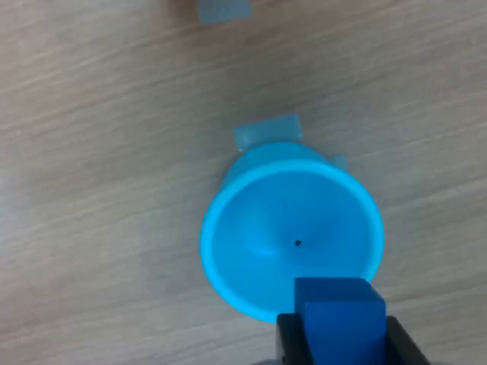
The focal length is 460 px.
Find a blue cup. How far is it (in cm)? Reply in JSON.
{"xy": [290, 217], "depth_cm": 32.2}
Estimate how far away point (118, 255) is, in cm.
33.5
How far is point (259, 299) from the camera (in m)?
0.272
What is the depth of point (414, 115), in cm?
30.3
